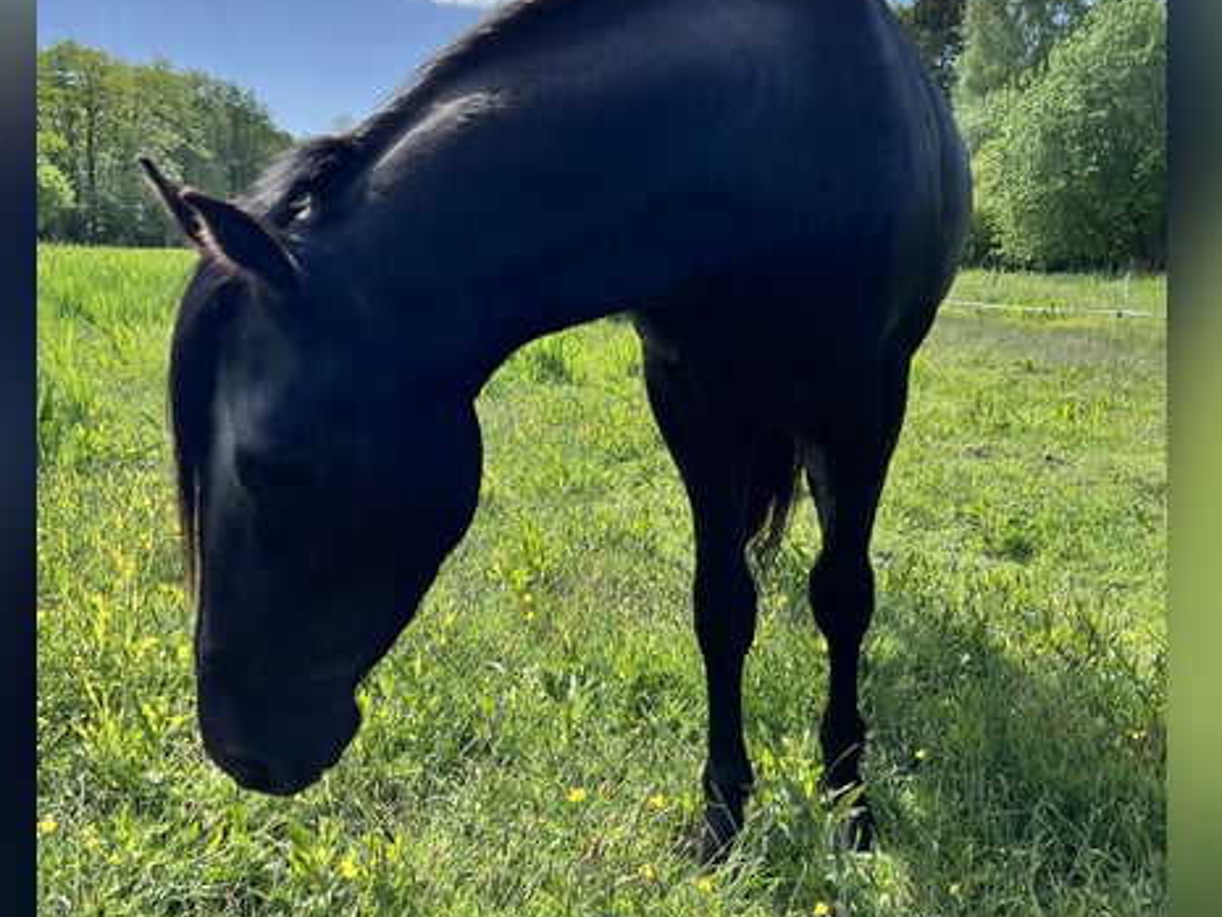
### Tell me the distance from the camera to the black horse.
A: 3.74 metres B: 1.72 metres C: 0.79 metres
B: 1.72 metres

